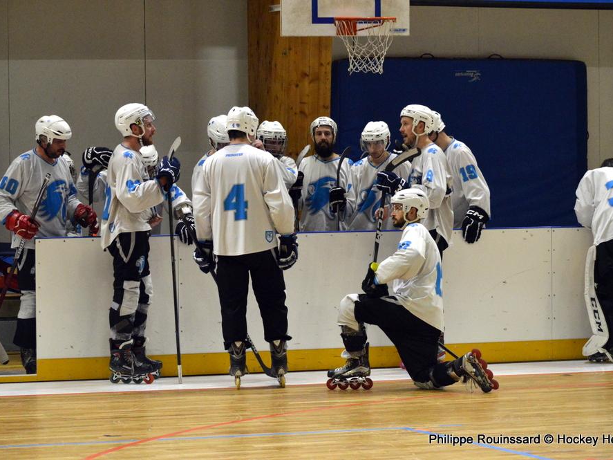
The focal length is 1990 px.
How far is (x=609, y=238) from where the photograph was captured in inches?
536

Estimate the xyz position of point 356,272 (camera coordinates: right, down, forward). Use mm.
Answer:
(339, 284, 13367)

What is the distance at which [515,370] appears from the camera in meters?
13.0

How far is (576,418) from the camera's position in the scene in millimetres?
9287

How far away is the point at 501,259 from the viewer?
13748mm

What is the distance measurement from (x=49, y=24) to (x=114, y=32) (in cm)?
67

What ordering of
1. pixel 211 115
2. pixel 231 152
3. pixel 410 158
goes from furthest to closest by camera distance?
pixel 211 115 → pixel 410 158 → pixel 231 152

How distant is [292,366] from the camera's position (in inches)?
518

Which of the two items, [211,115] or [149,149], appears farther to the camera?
[211,115]

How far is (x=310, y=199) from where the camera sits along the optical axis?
15211 millimetres

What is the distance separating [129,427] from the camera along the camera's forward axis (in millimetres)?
9158

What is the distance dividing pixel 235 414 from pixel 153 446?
153cm

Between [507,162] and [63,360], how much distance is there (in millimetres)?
9622

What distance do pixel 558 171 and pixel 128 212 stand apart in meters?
10.1

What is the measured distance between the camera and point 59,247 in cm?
1253

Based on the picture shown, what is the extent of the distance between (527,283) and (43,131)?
138 inches

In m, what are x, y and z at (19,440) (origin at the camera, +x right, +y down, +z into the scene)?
(-1.24, 0.91, 8.59)

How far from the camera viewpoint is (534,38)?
21762 mm

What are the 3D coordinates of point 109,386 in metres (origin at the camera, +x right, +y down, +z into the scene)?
(-1.19, 0.95, 12.03)

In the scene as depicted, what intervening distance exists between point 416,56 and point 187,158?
8.99 ft

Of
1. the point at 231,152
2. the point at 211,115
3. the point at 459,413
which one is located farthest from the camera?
the point at 211,115

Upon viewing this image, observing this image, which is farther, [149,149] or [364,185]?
[364,185]

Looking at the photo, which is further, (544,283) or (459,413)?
(544,283)
